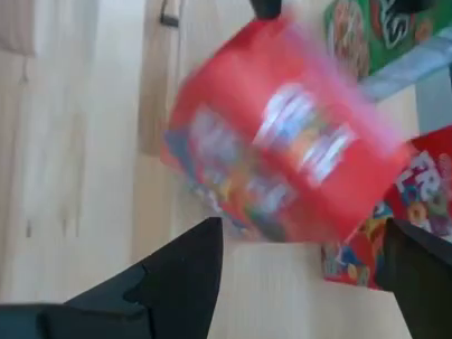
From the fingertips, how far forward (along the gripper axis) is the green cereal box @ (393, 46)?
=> Approx. 0.126 metres.
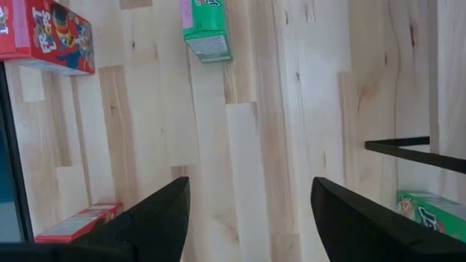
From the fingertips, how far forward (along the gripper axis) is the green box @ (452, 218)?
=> Approx. 0.142 metres.
